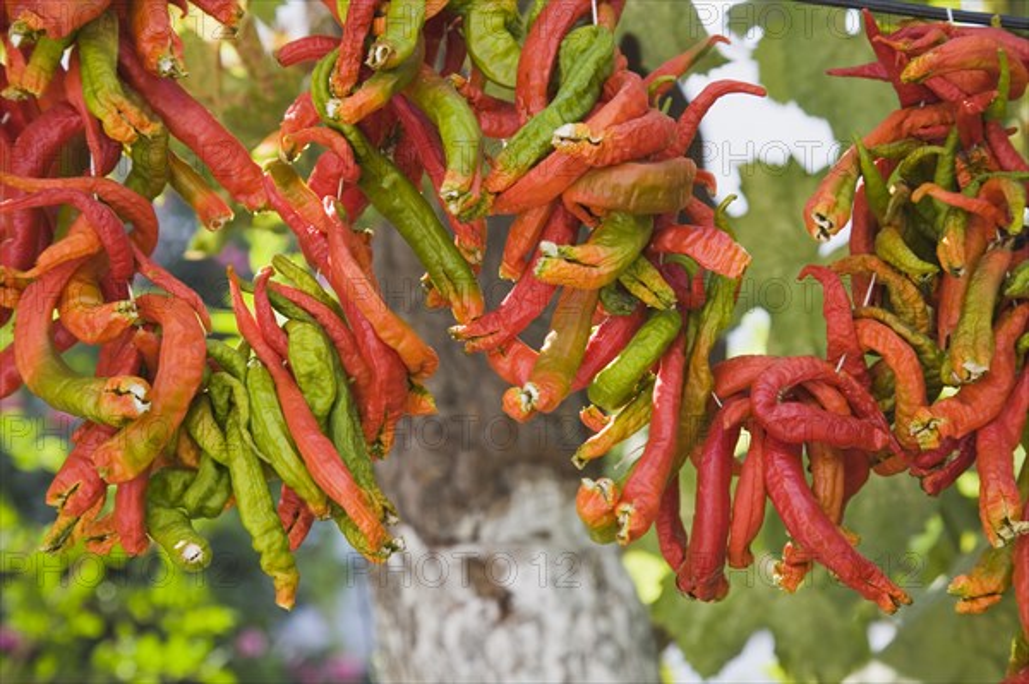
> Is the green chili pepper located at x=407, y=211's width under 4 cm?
yes
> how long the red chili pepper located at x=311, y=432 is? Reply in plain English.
Taking its longest dimension, the red chili pepper located at x=311, y=432 measures about 12.9 cm.
